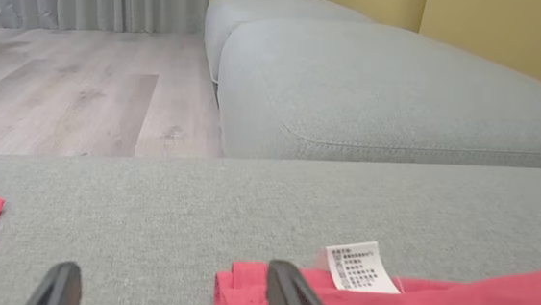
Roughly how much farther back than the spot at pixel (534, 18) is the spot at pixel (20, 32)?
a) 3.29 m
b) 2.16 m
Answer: b)
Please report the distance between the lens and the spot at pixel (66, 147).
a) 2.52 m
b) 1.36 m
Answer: b)
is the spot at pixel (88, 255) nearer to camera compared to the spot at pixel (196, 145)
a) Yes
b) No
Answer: a)
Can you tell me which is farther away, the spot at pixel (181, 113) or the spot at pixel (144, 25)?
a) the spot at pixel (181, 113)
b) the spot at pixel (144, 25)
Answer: b)
